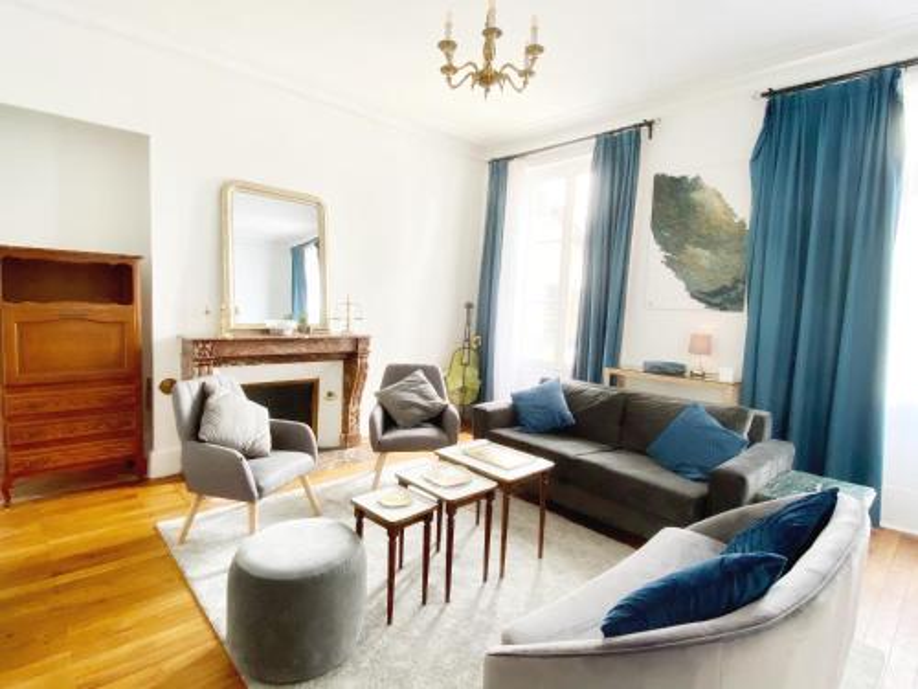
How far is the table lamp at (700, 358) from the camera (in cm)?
381.6
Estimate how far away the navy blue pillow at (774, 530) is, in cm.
159.8
